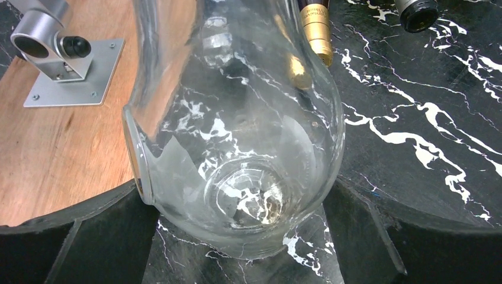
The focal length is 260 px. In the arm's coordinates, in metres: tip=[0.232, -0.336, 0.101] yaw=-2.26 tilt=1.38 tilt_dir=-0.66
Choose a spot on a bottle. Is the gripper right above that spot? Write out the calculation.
Bottle: pixel (311, 20)
Spot straight below the gripper: (253, 209)
Offset right in the image ≈ 0.061 m
Offset up in the image ≈ 0.166 m
Image right, in the arm's axes = (cos(yaw), sin(yaw)) = (cos(-2.26), sin(-2.26)) = (-0.636, -0.772)
Image up, in the arm's axes = (-sin(yaw), cos(yaw)) = (0.772, -0.636)
Move = offset right × image right + offset up × image up = 0.061 × (-0.636, -0.772) + 0.166 × (0.772, -0.636) = (0.089, -0.153) m
New position = tip + move = (0.232, -0.336) + (0.089, -0.153) = (0.321, -0.489) m
Length of the move = √(0.089² + (-0.153)²) = 0.177 m
Lined up (within 0.02 m)? 0.177 ≥ 0.02, so no
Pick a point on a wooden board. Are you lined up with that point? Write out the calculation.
Wooden board: pixel (65, 159)
Spot straight below the gripper: (253, 209)
Offset right in the image ≈ -0.189 m
Offset up in the image ≈ 0.052 m
Image right, in the arm's axes = (cos(yaw), sin(yaw)) = (cos(-2.26), sin(-2.26)) = (-0.636, -0.772)
Image up, in the arm's axes = (-sin(yaw), cos(yaw)) = (0.772, -0.636)
Move = offset right × image right + offset up × image up = -0.189 × (-0.636, -0.772) + 0.052 × (0.772, -0.636) = (0.160, 0.113) m
New position = tip + move = (0.232, -0.336) + (0.160, 0.113) = (0.392, -0.223) m
Length of the move = √(0.160² + 0.113²) = 0.196 m
Lined up (within 0.02 m)? 0.196 ≥ 0.02, so no
